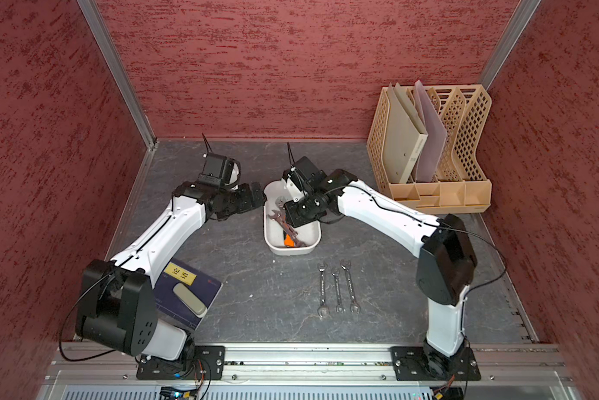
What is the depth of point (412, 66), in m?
1.021
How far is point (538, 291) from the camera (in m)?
0.839
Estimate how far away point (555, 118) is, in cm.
79.0
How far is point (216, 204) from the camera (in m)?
0.637
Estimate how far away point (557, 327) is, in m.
0.784
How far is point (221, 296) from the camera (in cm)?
85.7
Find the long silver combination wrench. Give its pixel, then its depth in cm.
(323, 311), 83.1 cm
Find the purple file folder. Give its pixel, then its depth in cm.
(427, 165), 100.8 cm
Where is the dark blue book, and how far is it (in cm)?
(202, 287), 86.6 cm
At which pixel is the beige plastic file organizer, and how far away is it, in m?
(459, 183), 0.995 m
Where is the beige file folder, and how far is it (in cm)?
(405, 141), 86.5 cm
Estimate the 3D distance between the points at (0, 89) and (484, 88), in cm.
127.6
